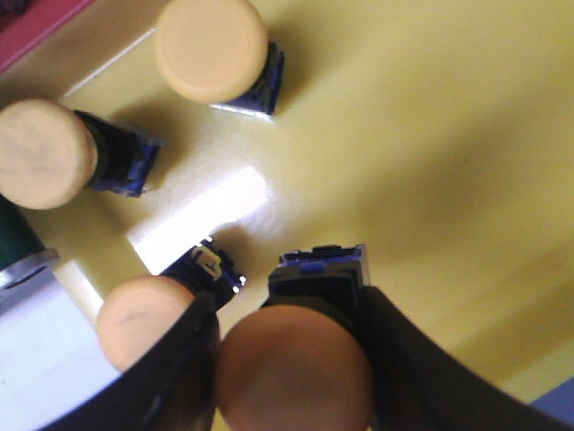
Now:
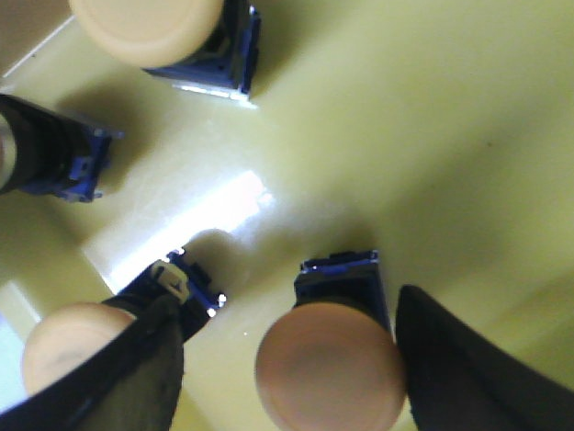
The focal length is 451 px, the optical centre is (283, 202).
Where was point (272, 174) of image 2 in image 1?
[287, 179]
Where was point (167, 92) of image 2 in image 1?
[205, 110]
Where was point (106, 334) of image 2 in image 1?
[167, 299]
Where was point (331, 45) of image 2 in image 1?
[340, 77]
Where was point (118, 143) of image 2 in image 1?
[162, 150]
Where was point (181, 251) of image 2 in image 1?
[210, 239]
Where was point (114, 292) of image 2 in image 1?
[156, 270]
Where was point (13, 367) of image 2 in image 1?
[63, 331]
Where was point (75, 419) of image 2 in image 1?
on the gripper
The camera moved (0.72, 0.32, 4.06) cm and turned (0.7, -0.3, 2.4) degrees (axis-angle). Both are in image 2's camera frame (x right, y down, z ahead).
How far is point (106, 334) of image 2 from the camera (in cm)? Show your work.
Match in image 1: (167, 299)
Lens distortion: small
Without the rotation = (167, 299) rotated by (-0.7, 0.3, -2.4) degrees = (173, 309)
Parallax in x = 173 - 106 = 67 px
Pixels from centre = 173 - 283 = -110 px
Depth = (focal length * move right - pixels from centre * move ahead) / parallax = (451 * 0.72 - (-110) * 4.06) / 67 = (324.72 - (-446.6)) / 67 = 771.32 / 67 = 11.5 cm
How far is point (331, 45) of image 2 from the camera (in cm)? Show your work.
Match in image 1: (340, 77)
Lens distortion: small
Without the rotation = (340, 77) rotated by (-0.7, 0.3, -2.4) degrees = (337, 81)
Parallax in y = 81 - 45 = 36 px
Pixels from centre = 81 - 202 = -121 px
Depth = (focal length * move down - pixels from centre * move ahead) / parallax = (451 * 0.32 - (-121) * 4.06) / 36 = (144.32 - (-491.26)) / 36 = 635.58 / 36 = 17.7 cm
